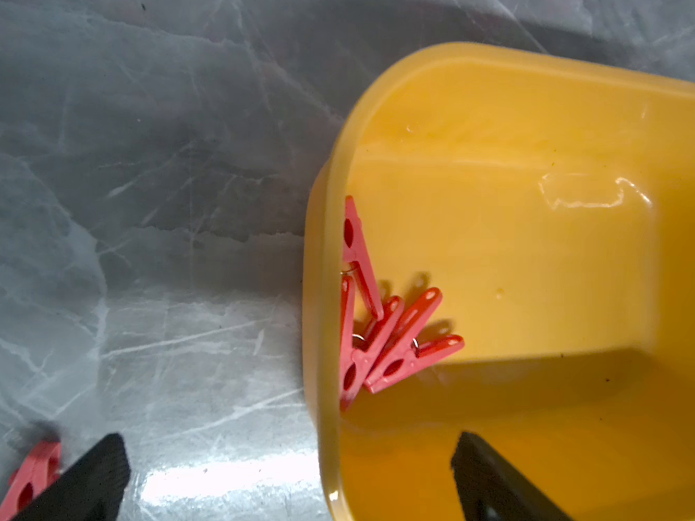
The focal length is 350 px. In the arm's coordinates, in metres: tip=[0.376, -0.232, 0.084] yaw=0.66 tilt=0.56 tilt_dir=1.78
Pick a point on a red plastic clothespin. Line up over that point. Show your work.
Red plastic clothespin: at (357, 359)
Spot straight below the gripper: (260, 375)
Error right in the image ≈ 0.041 m
Error up in the image ≈ 0.007 m
Image right, in the arm's axes = (cos(yaw), sin(yaw)) = (cos(0.66), sin(0.66)) = (0.790, 0.613)
Image up, in the arm's axes = (-sin(yaw), cos(yaw)) = (-0.613, 0.790)
Move = error right * image right + error up * image up = 0.041 * (0.790, 0.613) + 0.007 * (-0.613, 0.790) = (0.028, 0.031) m
Goal = tip + move = (0.376, -0.232) + (0.028, 0.031) = (0.404, -0.201) m
Length of the move = sqrt(0.028^2 + 0.031^2) = 0.042 m
Lined up before moving (within 0.02 m)? 0.042 >= 0.02, so no
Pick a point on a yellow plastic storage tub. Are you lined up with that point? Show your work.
Yellow plastic storage tub: at (597, 200)
Spot straight below the gripper: (260, 375)
Error right in the image ≈ 0.195 m
Error up in the image ≈ 0.082 m
Image right, in the arm's axes = (cos(yaw), sin(yaw)) = (cos(0.66), sin(0.66)) = (0.790, 0.613)
Image up, in the arm's axes = (-sin(yaw), cos(yaw)) = (-0.613, 0.790)
Move = error right * image right + error up * image up = 0.195 * (0.790, 0.613) + 0.082 * (-0.613, 0.790) = (0.104, 0.184) m
Goal = tip + move = (0.376, -0.232) + (0.104, 0.184) = (0.480, -0.048) m
Length of the move = sqrt(0.104^2 + 0.184^2) = 0.211 m
Lined up (within 0.02 m)? 0.211 >= 0.02, so no
